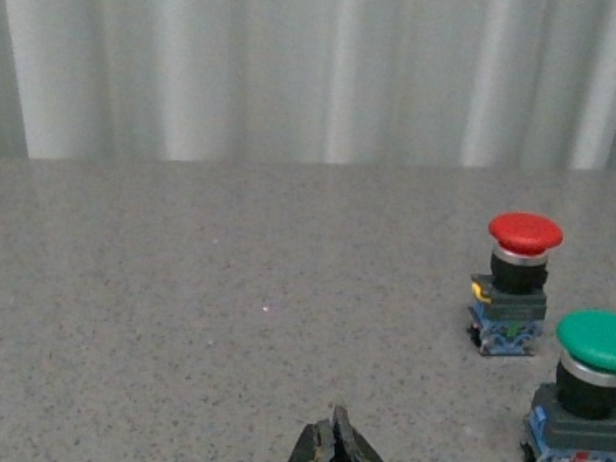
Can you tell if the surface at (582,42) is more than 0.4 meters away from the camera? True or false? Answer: true
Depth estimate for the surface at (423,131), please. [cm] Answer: 69.5 centimeters
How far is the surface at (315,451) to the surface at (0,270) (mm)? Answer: 426 millimeters
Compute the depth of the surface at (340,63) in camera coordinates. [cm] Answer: 65.6 centimeters
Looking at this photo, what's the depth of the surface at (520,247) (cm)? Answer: 35.6 centimeters
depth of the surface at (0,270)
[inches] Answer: 17.8 inches
